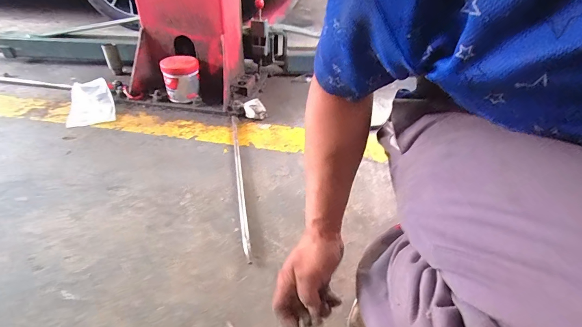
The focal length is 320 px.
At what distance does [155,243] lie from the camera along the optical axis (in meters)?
0.597

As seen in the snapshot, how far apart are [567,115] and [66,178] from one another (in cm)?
86.0

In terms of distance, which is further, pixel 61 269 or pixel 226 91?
pixel 226 91

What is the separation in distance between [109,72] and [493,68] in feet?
4.231

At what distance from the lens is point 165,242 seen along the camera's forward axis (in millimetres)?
601

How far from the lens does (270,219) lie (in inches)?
25.90

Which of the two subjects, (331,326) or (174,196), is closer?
(331,326)

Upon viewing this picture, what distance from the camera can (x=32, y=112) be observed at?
3.062ft

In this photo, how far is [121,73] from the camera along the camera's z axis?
118.2 cm

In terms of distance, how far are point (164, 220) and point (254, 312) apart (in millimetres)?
274

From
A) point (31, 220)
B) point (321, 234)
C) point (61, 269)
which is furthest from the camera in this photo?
point (31, 220)

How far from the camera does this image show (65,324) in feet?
1.546

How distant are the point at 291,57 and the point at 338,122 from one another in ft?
2.901

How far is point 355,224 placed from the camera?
2.152ft

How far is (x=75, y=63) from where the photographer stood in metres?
1.209

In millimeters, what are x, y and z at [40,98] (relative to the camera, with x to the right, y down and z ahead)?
(-788, -205, 998)

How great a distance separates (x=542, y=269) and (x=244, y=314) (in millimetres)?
434

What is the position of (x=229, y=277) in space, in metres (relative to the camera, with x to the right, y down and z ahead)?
(-0.106, 0.196, 0.545)

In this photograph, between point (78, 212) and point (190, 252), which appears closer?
point (190, 252)

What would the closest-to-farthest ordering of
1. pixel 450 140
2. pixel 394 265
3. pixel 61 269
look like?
1. pixel 450 140
2. pixel 394 265
3. pixel 61 269

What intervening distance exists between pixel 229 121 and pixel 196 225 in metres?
0.406

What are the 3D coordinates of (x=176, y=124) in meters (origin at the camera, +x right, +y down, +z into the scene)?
(-0.334, -0.115, 0.928)

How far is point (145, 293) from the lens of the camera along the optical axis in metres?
0.517
